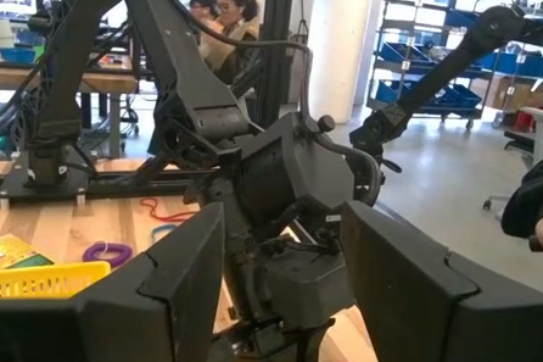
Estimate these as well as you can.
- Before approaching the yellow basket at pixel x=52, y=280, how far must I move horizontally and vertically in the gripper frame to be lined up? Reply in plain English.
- The sideways and vertical offset from the gripper's axis to the yellow basket at pixel x=52, y=280 is 20.3 centimeters to the left and 19.2 centimeters down.
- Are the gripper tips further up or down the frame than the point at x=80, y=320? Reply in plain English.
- In the frame, the gripper tips appear further up.
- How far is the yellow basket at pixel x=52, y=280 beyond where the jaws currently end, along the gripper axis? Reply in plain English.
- Counting only the direction the gripper points, the yellow basket at pixel x=52, y=280 is ahead of the jaw tips by 21.5 centimeters.
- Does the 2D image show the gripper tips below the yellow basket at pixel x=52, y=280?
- No.
